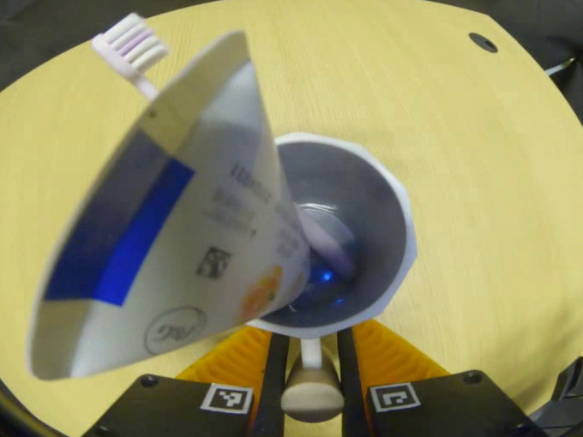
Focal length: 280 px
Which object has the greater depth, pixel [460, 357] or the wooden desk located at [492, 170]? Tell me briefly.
I think the wooden desk located at [492, 170].

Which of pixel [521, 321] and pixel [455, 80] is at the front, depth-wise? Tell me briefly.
The nearer one is pixel [521, 321].

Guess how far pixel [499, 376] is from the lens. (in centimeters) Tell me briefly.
About 16.1 centimeters.

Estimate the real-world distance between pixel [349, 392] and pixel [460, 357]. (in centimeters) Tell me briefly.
Best guess: 16.2 centimeters.

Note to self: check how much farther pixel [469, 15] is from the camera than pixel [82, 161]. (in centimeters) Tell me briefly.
About 5.4 centimeters.

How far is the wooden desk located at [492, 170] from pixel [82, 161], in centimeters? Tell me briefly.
I get 38.4 centimeters.

